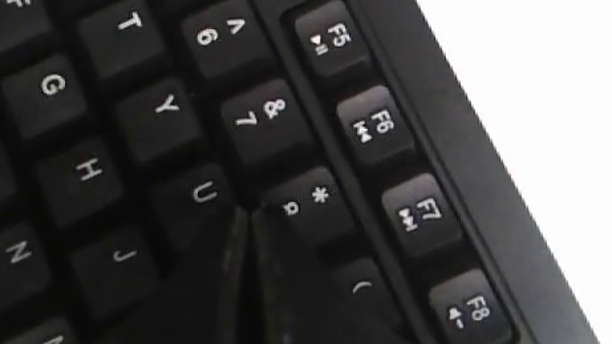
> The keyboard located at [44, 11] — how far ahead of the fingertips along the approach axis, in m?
0.033 meters
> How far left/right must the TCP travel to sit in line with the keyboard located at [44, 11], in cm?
4.1 centimeters to the left
